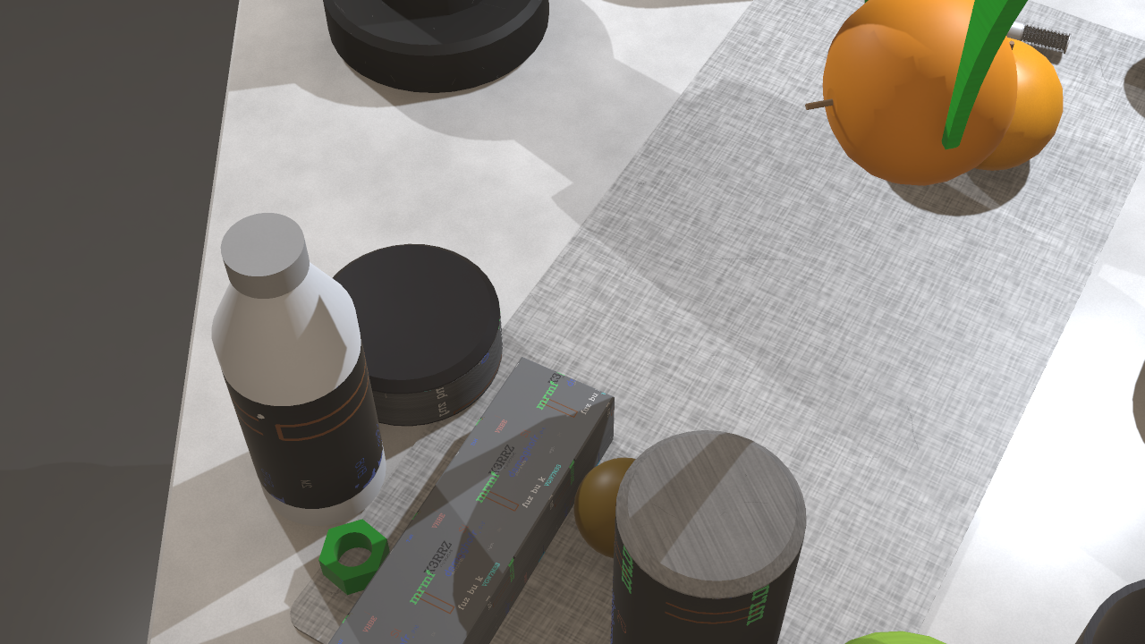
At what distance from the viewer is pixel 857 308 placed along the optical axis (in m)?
0.71

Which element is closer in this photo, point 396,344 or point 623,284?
point 396,344

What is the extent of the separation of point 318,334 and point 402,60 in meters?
0.27

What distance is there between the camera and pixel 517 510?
60.5 cm

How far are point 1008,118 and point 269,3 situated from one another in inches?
18.38

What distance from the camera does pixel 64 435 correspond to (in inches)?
67.39

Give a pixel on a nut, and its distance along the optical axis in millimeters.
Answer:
(346,542), 629 millimeters

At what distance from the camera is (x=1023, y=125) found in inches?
28.35

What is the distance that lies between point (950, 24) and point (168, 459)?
1.34 m

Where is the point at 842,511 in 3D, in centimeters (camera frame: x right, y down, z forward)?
(11.8, 8.3, 64.5)

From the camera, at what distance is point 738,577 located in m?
0.49

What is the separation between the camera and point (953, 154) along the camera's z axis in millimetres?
535

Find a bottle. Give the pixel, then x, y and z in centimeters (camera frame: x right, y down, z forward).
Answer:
[297, 375], at (-10.3, 2.0, 55.3)

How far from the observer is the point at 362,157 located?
77.5 cm

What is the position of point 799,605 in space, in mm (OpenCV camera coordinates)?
(95, 119, 618)

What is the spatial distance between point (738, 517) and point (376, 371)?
0.21m

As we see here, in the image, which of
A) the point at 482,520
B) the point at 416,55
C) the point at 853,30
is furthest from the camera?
the point at 416,55

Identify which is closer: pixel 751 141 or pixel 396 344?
pixel 396 344

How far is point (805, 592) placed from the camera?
621mm
